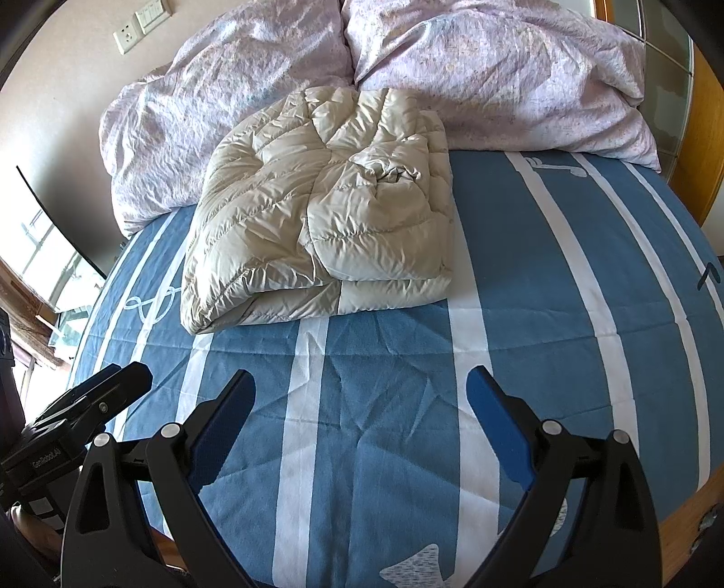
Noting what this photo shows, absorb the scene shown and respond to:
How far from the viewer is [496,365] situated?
0.188 m

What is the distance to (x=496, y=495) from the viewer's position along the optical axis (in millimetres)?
135

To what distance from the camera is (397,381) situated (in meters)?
0.201

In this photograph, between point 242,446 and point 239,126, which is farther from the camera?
point 239,126

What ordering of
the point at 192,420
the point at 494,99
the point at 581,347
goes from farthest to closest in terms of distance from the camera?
the point at 494,99 > the point at 581,347 > the point at 192,420

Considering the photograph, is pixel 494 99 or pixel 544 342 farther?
pixel 494 99

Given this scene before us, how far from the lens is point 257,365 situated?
0.237 meters

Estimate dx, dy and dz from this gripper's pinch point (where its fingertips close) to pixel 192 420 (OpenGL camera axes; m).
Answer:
(-0.055, -0.004, 0.058)

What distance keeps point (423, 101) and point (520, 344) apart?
35.6 centimetres

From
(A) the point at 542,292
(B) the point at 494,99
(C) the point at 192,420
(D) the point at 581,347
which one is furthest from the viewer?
(B) the point at 494,99

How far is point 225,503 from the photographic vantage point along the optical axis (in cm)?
16.4

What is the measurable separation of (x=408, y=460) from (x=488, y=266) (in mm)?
180

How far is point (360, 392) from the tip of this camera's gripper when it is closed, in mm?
83

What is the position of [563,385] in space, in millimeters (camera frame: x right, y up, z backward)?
(154, -69, -163)

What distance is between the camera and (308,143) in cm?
27.0

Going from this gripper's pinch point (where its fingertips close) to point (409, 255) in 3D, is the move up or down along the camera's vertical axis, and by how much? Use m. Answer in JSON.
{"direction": "up", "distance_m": 0.062}

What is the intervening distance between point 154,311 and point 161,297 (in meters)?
0.024

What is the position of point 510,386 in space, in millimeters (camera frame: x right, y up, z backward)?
(110, -68, -176)

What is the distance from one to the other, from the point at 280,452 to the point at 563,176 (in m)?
0.468

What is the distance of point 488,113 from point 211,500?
56.8 cm

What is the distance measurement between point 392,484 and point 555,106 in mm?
491

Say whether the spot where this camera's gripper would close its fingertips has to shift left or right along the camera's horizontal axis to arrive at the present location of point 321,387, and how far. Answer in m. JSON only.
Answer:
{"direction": "left", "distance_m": 0.032}

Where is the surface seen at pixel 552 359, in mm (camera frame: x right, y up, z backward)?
(150, -51, -177)

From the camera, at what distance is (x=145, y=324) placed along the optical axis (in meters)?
0.314

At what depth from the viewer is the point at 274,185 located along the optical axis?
0.217m

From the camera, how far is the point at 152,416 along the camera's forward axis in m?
0.226

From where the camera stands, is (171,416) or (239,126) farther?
(239,126)
